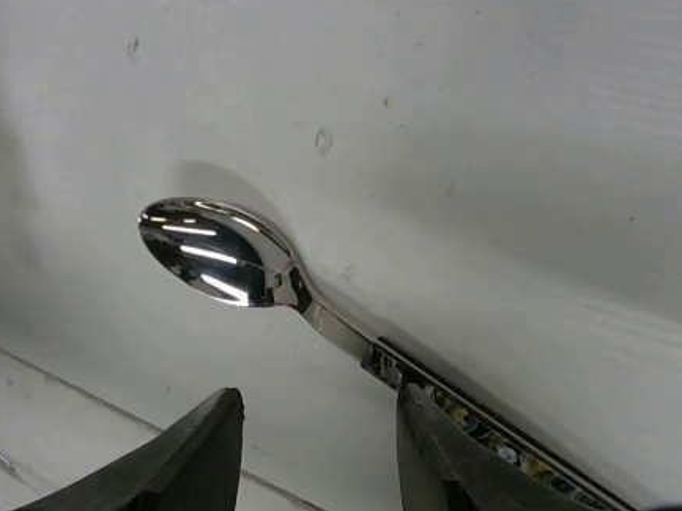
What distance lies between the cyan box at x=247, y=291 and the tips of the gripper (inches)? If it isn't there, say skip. skip
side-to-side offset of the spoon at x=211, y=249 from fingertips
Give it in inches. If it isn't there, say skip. left 1.6 inches
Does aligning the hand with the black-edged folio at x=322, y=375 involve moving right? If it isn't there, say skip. skip
